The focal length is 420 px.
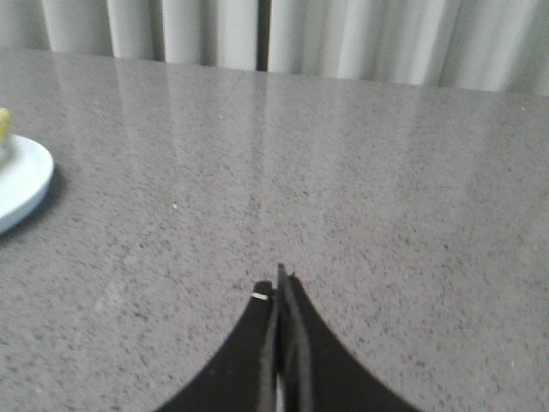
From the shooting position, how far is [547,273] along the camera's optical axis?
310mm

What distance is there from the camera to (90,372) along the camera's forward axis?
0.224 metres

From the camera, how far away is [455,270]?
30.7cm

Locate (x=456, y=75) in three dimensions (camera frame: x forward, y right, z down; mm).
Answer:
(686, 298, -195)

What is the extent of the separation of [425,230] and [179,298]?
7.98 inches

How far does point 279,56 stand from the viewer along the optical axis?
2.258 feet

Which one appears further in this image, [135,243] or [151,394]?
[135,243]

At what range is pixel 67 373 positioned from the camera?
0.223m

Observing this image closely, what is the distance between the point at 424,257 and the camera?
318 millimetres

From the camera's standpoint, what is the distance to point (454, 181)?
416 mm

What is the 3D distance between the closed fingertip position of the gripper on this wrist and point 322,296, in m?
0.168

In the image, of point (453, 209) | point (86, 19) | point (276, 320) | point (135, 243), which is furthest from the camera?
point (86, 19)

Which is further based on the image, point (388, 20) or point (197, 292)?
point (388, 20)

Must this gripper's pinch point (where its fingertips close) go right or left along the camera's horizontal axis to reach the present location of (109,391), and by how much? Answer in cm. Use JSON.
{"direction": "left", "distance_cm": 8.5}

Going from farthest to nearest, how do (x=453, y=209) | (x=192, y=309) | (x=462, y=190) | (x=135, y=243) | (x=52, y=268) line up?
(x=462, y=190) → (x=453, y=209) → (x=135, y=243) → (x=52, y=268) → (x=192, y=309)

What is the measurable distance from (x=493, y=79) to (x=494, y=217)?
15.45 inches

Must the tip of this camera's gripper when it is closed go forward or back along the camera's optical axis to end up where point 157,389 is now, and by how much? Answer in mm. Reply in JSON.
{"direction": "forward", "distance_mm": 102}

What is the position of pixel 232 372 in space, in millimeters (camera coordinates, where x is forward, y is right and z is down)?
(72, -7, 30)

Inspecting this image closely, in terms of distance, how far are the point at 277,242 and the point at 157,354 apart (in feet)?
0.400

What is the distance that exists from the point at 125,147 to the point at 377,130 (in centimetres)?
28.9

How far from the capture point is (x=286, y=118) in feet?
1.728

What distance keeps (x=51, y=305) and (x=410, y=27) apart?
0.612 m

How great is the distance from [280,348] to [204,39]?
2.267 ft

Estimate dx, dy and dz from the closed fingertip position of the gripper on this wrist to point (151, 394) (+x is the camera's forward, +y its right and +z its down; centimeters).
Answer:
(9.9, -6.4, 6.8)

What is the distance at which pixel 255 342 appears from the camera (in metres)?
0.081

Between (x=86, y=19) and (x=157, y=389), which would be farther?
(x=86, y=19)

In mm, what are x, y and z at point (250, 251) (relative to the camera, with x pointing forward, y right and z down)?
(311, -16, 41)
